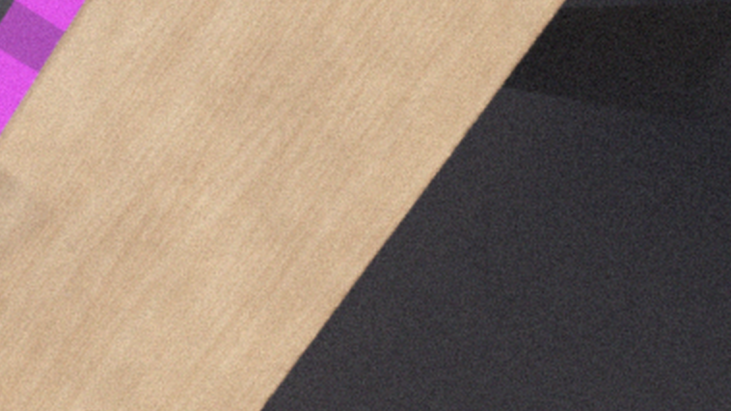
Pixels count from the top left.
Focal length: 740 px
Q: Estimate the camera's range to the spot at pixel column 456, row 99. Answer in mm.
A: About 328 mm.
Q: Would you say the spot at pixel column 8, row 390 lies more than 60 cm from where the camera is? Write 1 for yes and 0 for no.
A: 0
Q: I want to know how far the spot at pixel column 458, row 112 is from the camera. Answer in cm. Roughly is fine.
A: About 33 cm.
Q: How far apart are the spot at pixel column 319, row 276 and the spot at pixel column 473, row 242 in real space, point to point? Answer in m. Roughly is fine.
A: About 1.10 m.
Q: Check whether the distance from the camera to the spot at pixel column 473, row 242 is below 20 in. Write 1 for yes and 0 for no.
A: 0
